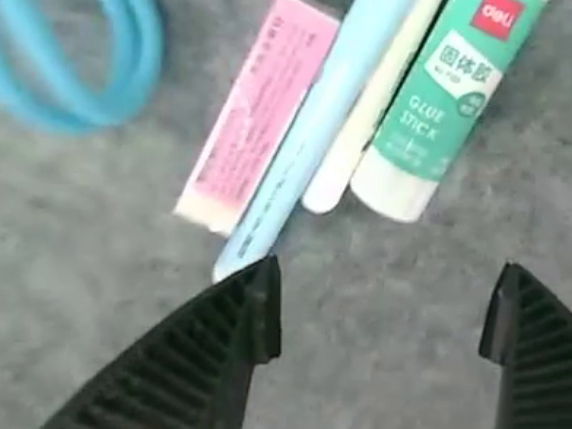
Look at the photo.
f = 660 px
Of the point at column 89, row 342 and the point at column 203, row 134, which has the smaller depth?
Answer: the point at column 203, row 134
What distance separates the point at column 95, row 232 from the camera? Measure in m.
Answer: approximately 0.185 meters
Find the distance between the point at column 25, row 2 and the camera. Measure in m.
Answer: approximately 0.128 meters
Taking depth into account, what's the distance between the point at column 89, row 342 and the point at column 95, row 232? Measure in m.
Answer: approximately 0.036 meters
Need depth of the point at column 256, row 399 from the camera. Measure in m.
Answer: approximately 0.206 meters
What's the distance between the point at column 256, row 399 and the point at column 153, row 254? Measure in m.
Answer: approximately 0.056 meters
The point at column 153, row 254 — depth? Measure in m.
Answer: approximately 0.187 meters
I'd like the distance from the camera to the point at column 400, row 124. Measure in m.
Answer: approximately 0.151 meters
